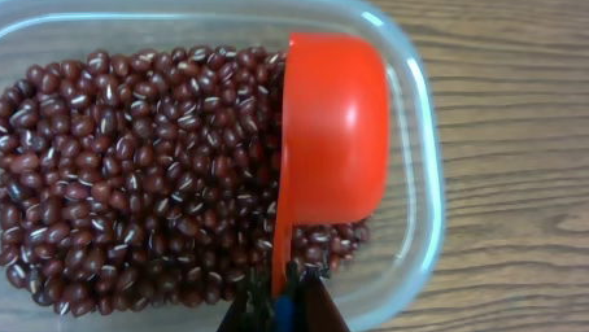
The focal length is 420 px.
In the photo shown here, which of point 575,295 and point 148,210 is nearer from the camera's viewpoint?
point 148,210

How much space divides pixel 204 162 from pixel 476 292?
177mm

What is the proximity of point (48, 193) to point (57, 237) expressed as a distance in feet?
0.047

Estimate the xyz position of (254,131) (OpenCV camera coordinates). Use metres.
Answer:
(-0.014, -0.013, 0.151)

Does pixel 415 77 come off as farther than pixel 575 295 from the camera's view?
No

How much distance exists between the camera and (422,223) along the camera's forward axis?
14.8cm

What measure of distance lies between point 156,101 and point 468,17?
200mm

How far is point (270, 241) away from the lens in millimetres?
154

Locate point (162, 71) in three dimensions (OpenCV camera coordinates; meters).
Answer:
(-0.046, -0.033, 0.146)

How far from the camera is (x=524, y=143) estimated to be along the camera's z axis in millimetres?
258

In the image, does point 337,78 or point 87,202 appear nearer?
point 337,78

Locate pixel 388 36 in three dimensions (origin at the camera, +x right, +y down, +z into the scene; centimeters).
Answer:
(3.3, -4.6, 14.7)

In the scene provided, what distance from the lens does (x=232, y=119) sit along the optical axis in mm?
150

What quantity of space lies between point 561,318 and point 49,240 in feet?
0.905

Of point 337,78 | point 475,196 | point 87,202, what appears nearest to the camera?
point 337,78

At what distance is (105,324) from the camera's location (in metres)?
0.179

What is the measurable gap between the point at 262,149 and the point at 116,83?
5.5cm

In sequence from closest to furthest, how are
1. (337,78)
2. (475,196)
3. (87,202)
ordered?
(337,78), (87,202), (475,196)

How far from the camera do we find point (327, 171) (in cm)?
10.3

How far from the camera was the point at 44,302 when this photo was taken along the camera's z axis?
5.44 inches

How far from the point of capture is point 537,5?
0.889 feet

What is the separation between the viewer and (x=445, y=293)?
0.762 feet

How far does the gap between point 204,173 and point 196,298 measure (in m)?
0.043
